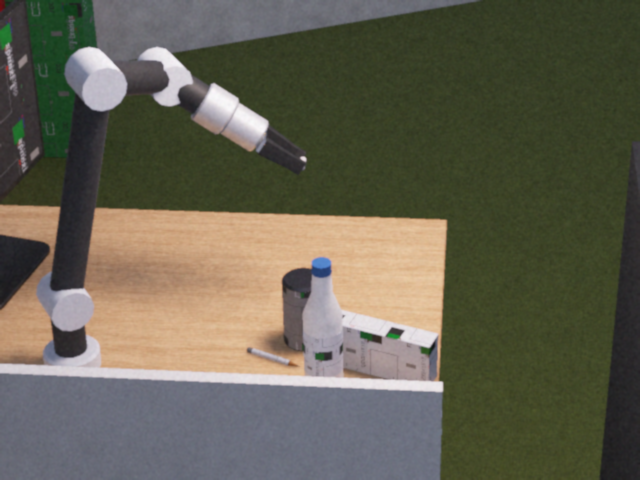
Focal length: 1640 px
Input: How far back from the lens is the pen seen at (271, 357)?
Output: It's about 2.59 m away.
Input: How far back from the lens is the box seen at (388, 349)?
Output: It's about 2.52 m away.
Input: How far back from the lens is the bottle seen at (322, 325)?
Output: It's about 2.44 m away.
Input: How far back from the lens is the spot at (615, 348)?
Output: It's about 3.00 m away.
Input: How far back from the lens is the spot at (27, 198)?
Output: It's about 4.74 m away.
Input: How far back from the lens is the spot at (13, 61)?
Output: It's about 2.80 m away.
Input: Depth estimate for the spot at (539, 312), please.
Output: Roughly 4.22 m from the viewpoint.
